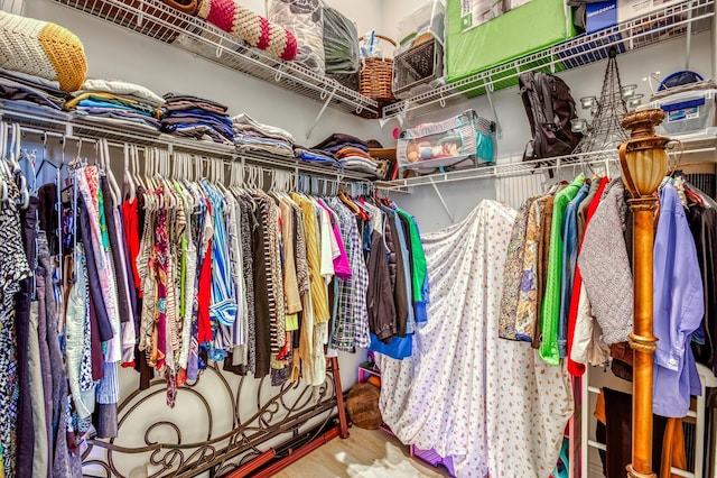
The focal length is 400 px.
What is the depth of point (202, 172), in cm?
172.6
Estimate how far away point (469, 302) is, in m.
2.001
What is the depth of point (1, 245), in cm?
100.6
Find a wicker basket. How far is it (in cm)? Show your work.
Pixel: (376, 75)
Opposite edges: (375, 99), (380, 35)
Apparent span = √((380 - 375)² + (99 - 35)²) = 64 px
True span ≈ 38.0 cm
Depth = focal length × true span / apparent span = 400 × 38.0 / 64 = 237.5 cm
